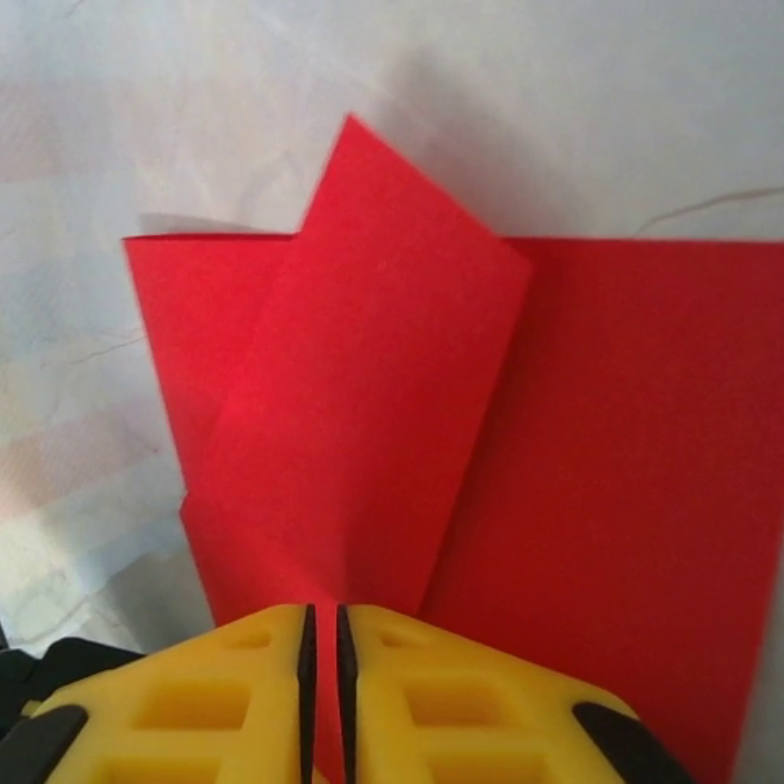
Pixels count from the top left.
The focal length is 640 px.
**Question:** Aligning with the red sheet seen at <618, 458>. Lateral correction? Vertical correction?
[A] 3 centimeters to the right, 4 centimeters down [B] 3 centimeters to the left, 4 centimeters down [C] 3 centimeters to the left, 4 centimeters up [D] 3 centimeters to the right, 4 centimeters up
**Answer:** [D]

